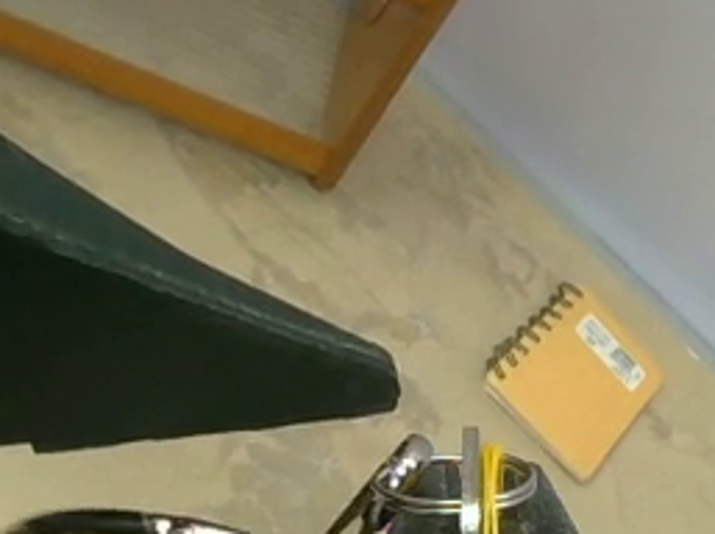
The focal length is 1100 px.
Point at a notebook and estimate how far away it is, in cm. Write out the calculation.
Pixel: (568, 374)
Edge pixels: (523, 323), (625, 429)
Span in pixels = sqrt((625 - 523)^2 + (429 - 323)^2) = 147 px
Actual span ≈ 8.5 cm
Depth = focal length * actual span / span in pixels = 1100 * 8.5 / 147 = 63.6 cm
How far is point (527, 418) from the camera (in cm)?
59.9
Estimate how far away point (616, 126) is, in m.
0.681
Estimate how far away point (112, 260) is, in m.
0.145
